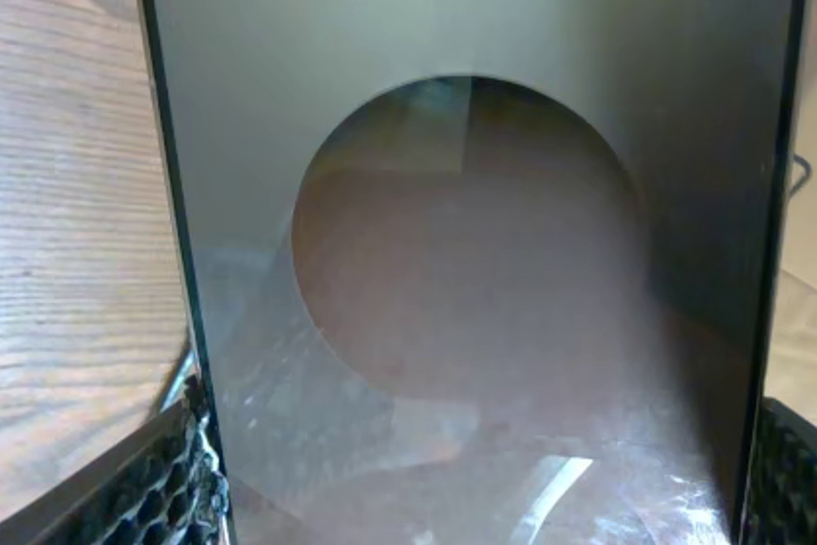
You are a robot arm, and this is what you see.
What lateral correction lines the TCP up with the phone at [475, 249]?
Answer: Left by 0.002 m.
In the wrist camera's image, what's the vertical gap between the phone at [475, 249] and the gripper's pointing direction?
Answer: Up by 0.030 m.
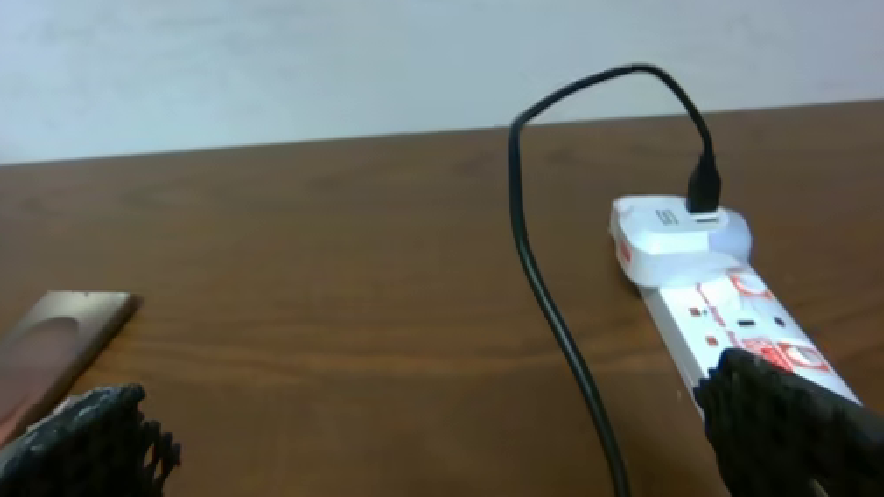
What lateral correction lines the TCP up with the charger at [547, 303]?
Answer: Right by 0.047 m.
